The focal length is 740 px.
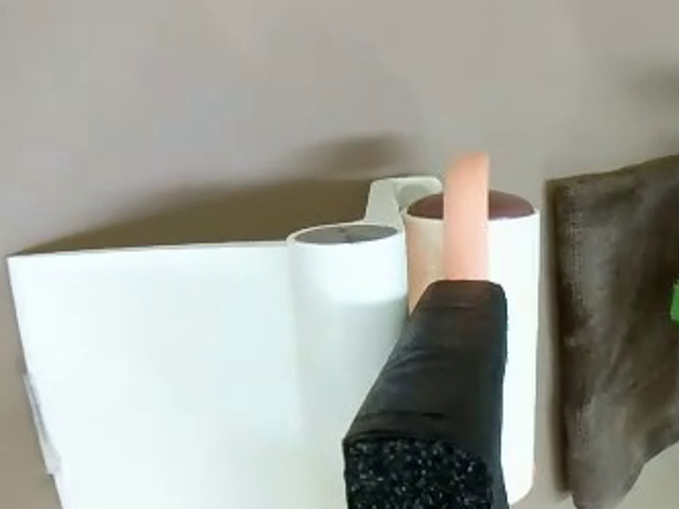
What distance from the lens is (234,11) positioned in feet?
0.732

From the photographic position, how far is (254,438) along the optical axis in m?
0.184

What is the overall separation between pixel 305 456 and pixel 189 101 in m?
0.111

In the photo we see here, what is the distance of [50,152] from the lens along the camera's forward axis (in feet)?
0.652

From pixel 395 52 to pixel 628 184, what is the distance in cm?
13.7

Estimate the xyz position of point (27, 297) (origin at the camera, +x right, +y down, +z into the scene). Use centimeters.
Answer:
(-8.7, 1.0, 19.5)

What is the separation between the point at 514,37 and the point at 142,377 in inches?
7.77

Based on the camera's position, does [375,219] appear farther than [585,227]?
No

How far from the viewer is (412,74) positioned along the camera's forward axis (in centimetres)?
26.4

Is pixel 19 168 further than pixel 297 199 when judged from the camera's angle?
No

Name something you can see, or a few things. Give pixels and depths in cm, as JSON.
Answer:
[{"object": "black roller handle", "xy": [430, 473], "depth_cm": 9.7}]

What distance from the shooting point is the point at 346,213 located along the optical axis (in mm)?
257

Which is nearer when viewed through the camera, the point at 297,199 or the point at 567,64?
the point at 297,199

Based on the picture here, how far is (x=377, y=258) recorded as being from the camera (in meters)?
0.154

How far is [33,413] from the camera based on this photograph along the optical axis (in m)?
0.203

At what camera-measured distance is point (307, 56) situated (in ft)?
0.787

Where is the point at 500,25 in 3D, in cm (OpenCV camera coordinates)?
(6.1, -9.3, 28.4)

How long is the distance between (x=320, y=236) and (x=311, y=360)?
0.028 m
